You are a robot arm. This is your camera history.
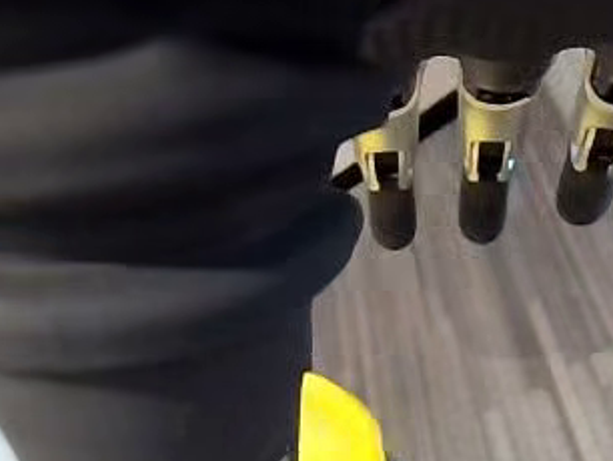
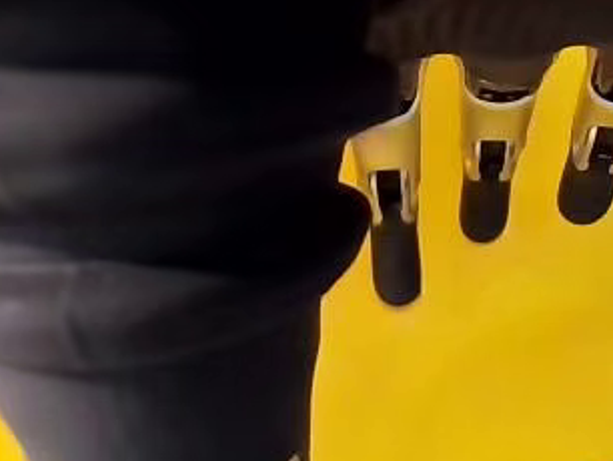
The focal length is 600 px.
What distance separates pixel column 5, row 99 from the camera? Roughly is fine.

The camera is 46 mm from pixel column 5, row 99.

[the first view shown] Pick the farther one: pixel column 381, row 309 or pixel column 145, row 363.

Pixel column 381, row 309 is the farther one.

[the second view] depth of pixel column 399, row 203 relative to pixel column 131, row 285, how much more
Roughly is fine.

96 mm behind.

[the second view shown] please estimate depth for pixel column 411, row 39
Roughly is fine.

Approximately 65 mm.

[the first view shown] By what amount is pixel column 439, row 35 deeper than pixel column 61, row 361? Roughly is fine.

23 mm.

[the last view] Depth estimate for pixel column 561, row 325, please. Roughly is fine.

That's 196 mm.

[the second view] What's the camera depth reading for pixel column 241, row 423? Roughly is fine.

Estimated at 60 mm.

